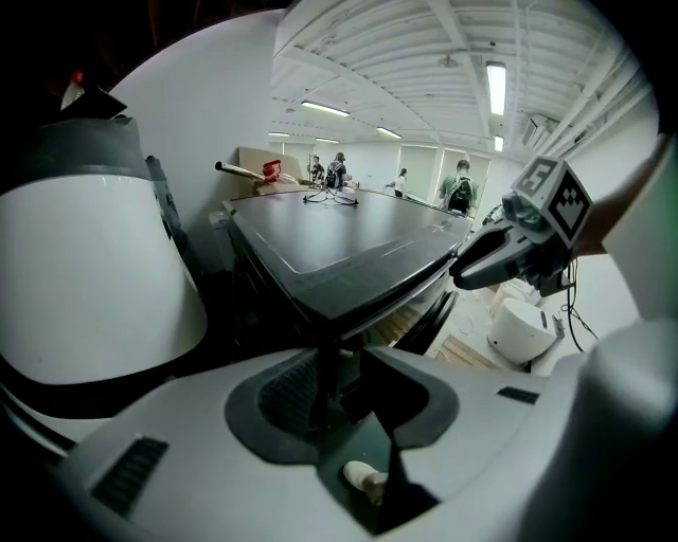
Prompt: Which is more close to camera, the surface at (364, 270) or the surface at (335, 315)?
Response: surface at (335, 315)

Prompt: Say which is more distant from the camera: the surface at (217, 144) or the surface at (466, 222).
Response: surface at (217, 144)

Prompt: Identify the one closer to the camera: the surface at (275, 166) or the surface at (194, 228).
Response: surface at (275, 166)

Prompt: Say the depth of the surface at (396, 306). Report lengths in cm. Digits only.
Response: 13.4

